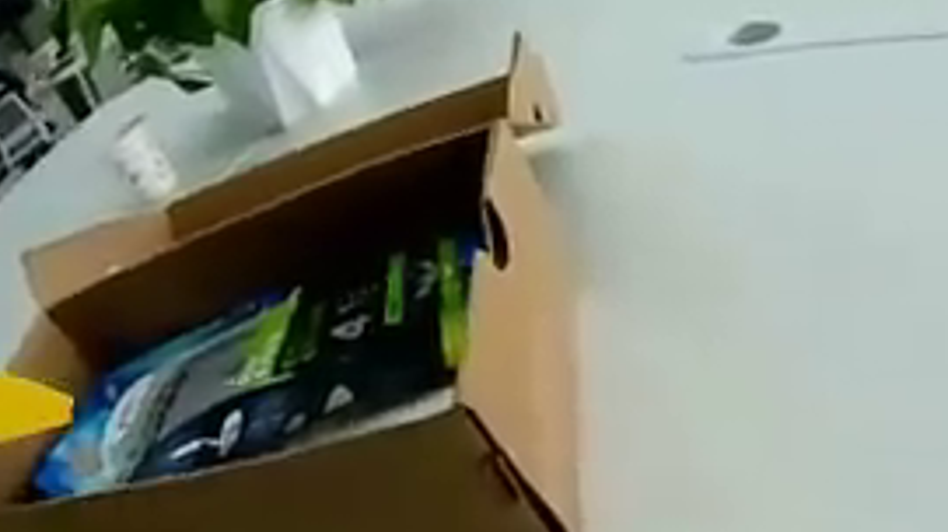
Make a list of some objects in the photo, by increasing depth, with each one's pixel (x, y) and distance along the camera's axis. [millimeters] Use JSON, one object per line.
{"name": "black green package", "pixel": [383, 341], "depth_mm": 247}
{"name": "blue plastic package", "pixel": [117, 428], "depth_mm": 341}

